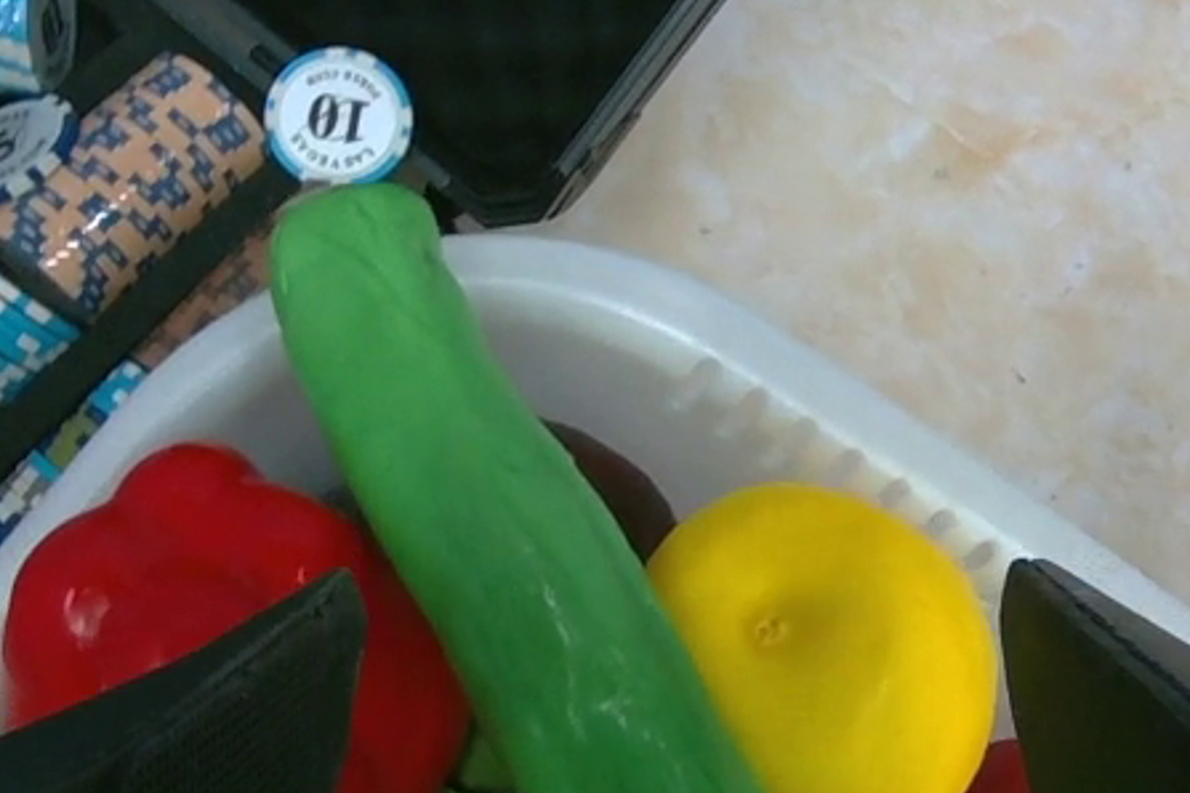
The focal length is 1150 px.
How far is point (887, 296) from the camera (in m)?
0.42
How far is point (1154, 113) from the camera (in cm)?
47.8
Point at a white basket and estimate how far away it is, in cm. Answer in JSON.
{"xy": [642, 360], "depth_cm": 23.5}
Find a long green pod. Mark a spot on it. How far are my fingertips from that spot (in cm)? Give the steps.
Where the fingertips would meet: pixel (689, 589), depth ≈ 14.9 cm
Long green pod: pixel (493, 525), depth ≈ 17.9 cm
Ahead = object depth − fingertip depth = 17.9 − 14.9 = 3.0 cm
Right of the fingertips ≈ -3.0 cm
Down from the fingertips ≈ -0.6 cm
Straight-line distance = √(ahead² + right² + down²) = √(3.0² + (-3.0)² + (-0.6)²) = 4.3 cm
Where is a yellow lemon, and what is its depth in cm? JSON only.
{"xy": [823, 610], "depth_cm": 20.4}
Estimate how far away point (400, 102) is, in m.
0.32
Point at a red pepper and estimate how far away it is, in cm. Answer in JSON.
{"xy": [203, 544], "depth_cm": 17.5}
